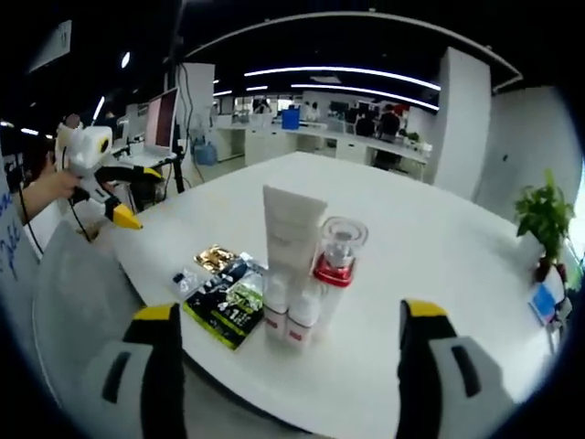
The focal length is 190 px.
Question: Can you see whether the surface at column 291, row 103 or the surface at column 131, row 246 is farther from the camera?
Answer: The surface at column 291, row 103.

Question: Please estimate how far the surface at column 307, row 238 lies from the surface at column 449, row 178. In mm, please.
Answer: 2765 millimetres.

Question: Any idea how far the surface at column 291, row 103 is from the surface at column 131, row 246 (mm)?
Answer: 5796 millimetres.

Question: What's the depth of the surface at column 307, row 238 in this frame (mm)?
Answer: 161 millimetres.

Question: Distance, the surface at column 377, row 192 to the surface at column 427, row 308 (mm)?
Answer: 671 millimetres.

Question: From where the camera stands, is the surface at column 427, row 308 or the surface at column 429, row 116 closer?
Answer: The surface at column 427, row 308.

Question: How far does the surface at column 377, row 192 lie from the point of view of this shot (mm)?
Answer: 675 millimetres.

